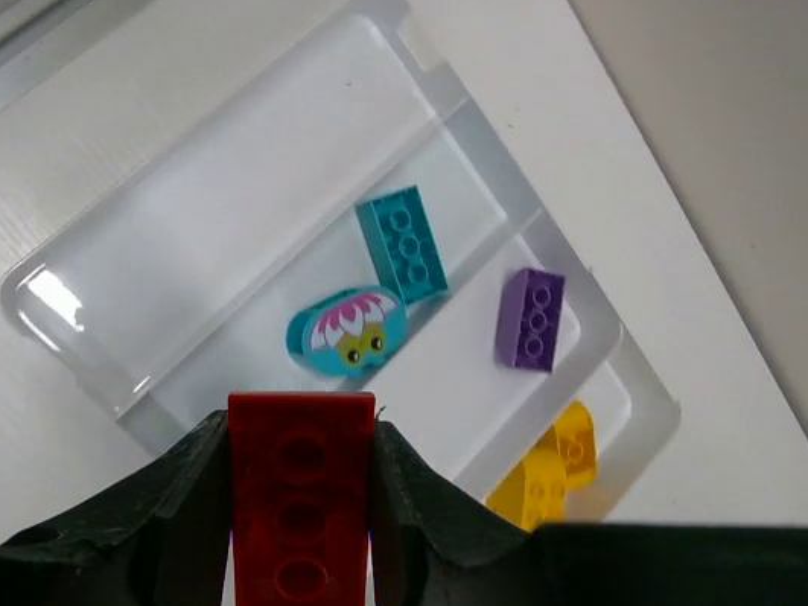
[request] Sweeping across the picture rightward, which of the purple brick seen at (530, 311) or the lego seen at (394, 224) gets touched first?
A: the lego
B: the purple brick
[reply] A: the lego
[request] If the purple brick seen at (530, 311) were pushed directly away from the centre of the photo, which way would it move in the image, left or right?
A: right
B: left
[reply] A: right
